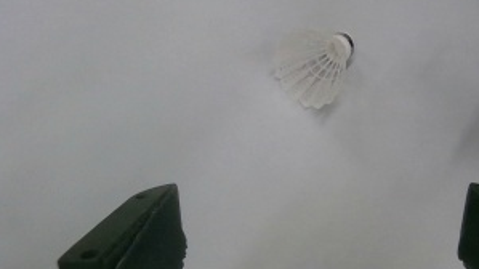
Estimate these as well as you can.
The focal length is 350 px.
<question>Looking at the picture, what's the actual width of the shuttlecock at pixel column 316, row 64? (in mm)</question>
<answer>65 millimetres</answer>
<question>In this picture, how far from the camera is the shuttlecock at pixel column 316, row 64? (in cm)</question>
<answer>32 centimetres</answer>
